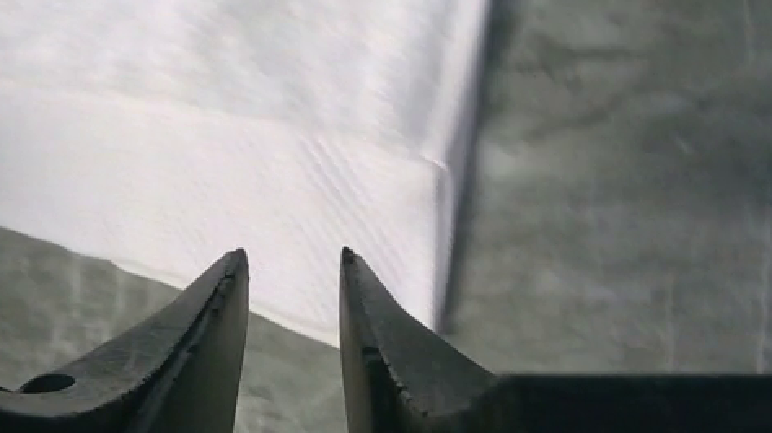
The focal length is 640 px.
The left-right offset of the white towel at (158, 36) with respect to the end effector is 5.0 centimetres left.
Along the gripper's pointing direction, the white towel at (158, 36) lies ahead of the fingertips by 10.3 centimetres.
